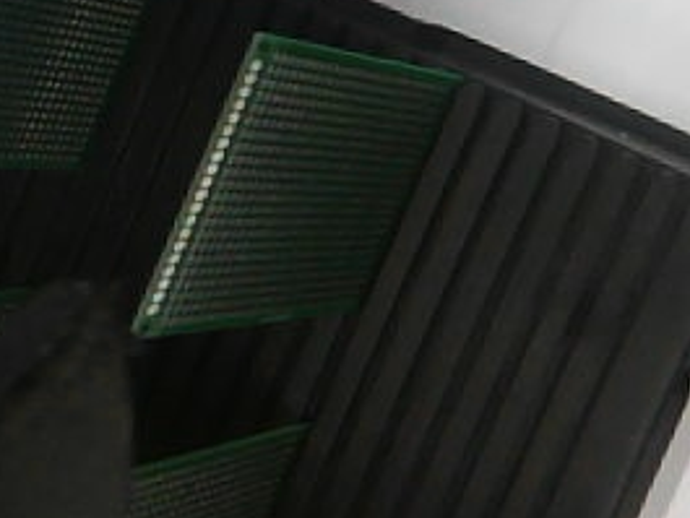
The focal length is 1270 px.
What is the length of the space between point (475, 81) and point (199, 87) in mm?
65

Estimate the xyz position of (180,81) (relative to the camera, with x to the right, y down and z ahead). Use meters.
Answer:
(-0.039, -0.042, 0.301)

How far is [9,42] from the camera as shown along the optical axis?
10.73 inches

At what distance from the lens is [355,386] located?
0.30m

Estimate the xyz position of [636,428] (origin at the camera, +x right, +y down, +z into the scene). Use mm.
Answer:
(64, 37, 287)

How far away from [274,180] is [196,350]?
2.95 inches

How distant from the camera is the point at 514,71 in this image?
312mm

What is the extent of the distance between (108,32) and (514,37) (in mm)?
100

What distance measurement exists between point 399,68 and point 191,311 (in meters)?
0.07

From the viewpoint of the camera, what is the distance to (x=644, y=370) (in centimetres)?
28.4

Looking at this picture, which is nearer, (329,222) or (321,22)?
(329,222)

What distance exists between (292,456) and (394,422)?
0.084ft

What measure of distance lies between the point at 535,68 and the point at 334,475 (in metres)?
0.11

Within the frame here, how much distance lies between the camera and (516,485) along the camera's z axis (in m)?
0.30

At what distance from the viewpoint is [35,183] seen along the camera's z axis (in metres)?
0.31

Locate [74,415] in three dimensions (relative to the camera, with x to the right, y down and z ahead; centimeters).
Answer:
(-2.2, 1.2, 10.7)

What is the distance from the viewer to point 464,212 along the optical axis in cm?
28.9

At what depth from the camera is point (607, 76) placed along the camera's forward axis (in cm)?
31.2

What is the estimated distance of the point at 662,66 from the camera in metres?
0.31
